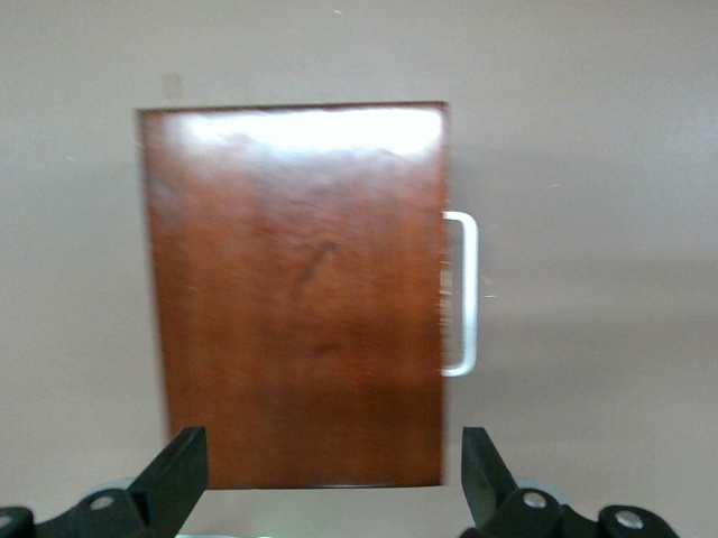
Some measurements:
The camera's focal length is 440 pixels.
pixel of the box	(x=298, y=298)
